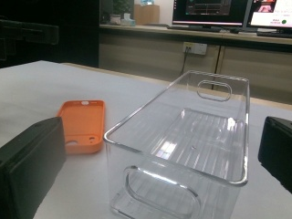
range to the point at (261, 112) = 15 inches
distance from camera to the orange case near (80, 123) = 12 inches
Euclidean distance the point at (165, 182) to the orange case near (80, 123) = 8 inches
